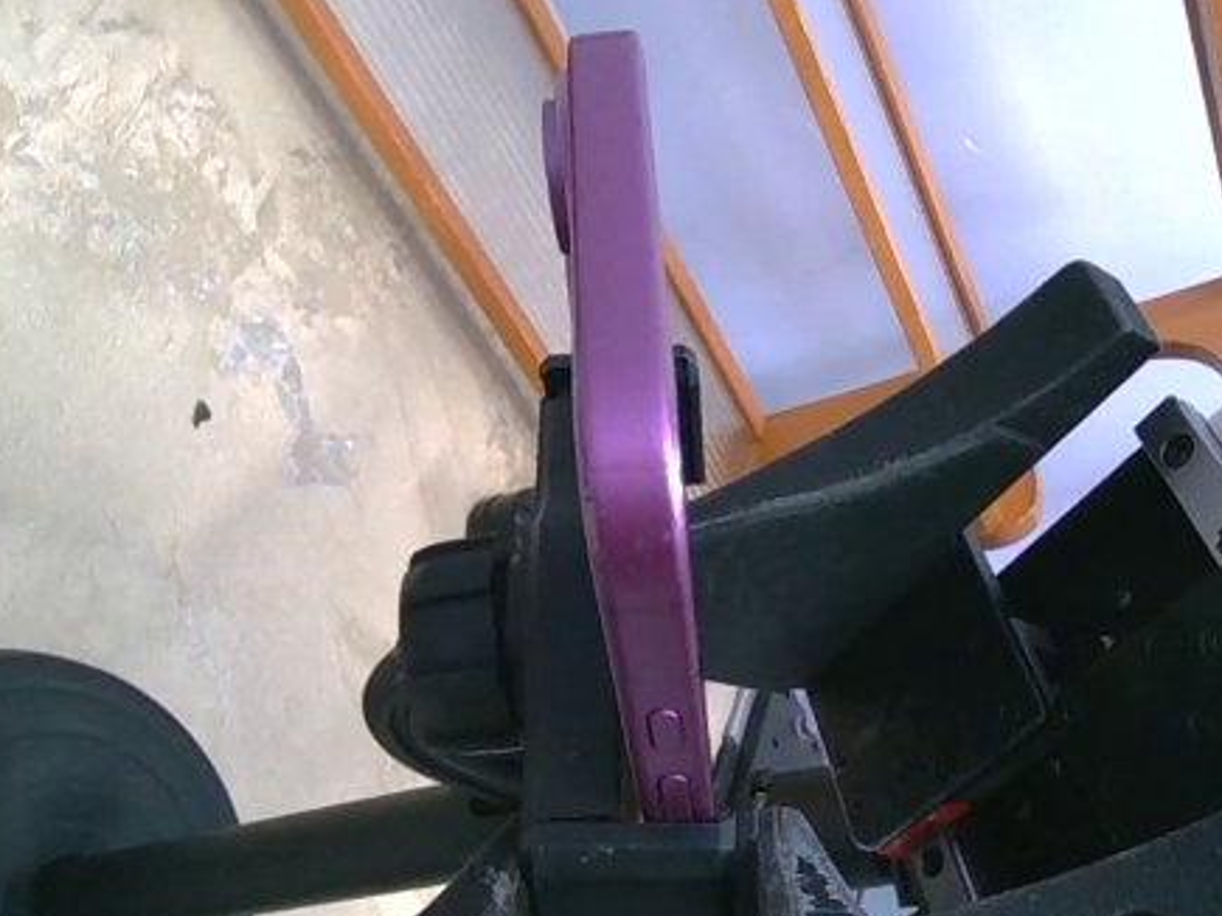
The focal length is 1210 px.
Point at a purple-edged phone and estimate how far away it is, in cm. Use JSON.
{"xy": [596, 116], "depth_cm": 11.5}
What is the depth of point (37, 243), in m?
0.300
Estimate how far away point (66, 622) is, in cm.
28.5
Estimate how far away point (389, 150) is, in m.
0.414
